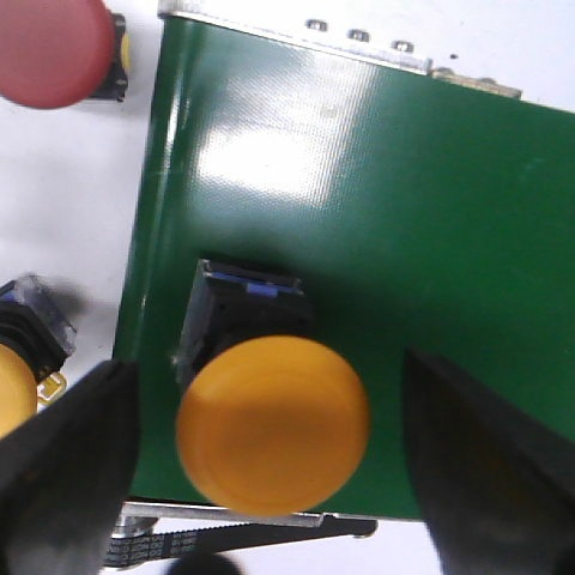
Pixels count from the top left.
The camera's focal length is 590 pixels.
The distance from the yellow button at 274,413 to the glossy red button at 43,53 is 4 inches.
